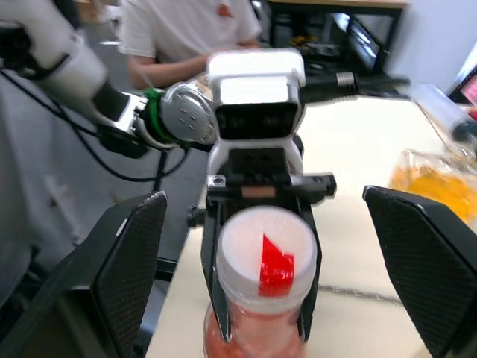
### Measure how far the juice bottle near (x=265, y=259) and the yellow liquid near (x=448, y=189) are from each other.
12.6in.

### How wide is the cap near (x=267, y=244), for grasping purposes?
1.4in.

